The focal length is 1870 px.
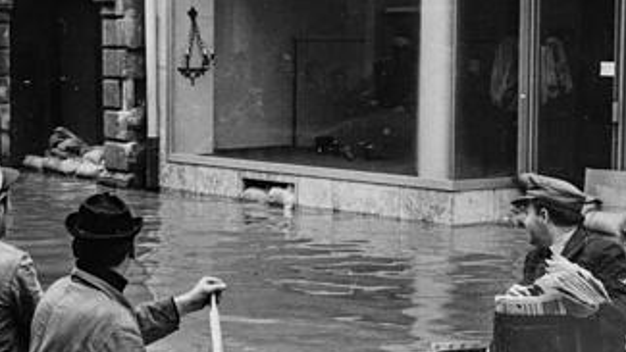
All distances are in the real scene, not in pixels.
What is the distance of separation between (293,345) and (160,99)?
10.1 m

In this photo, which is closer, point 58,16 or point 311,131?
point 311,131

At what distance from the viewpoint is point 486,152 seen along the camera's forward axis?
17.5 m

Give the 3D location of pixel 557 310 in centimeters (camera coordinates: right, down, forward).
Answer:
(97, 54, 749)

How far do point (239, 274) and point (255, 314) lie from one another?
6.44 feet

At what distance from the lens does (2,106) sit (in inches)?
952

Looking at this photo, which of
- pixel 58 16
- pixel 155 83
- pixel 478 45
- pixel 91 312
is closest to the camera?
pixel 91 312

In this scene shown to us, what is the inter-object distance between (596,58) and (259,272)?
182 inches

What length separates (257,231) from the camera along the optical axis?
55.4 ft

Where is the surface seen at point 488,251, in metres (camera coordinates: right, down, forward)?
(1.44, 0.62, 15.46)

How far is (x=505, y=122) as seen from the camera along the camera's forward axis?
1765 cm

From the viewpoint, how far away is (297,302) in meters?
12.6

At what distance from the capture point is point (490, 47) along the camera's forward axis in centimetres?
1750

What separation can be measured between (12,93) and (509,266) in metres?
11.3

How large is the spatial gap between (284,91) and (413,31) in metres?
2.34

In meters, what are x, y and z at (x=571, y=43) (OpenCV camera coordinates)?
(2.37, -1.22, 17.39)

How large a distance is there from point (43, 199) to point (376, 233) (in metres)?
5.12

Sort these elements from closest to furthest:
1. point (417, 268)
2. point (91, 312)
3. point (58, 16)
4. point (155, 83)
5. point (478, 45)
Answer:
1. point (91, 312)
2. point (417, 268)
3. point (478, 45)
4. point (155, 83)
5. point (58, 16)

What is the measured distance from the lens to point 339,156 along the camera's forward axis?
61.5ft

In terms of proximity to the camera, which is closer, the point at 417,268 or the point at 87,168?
the point at 417,268

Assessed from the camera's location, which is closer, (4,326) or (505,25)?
(4,326)

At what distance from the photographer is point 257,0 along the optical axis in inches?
782

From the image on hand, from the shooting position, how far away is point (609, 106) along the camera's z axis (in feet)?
56.1
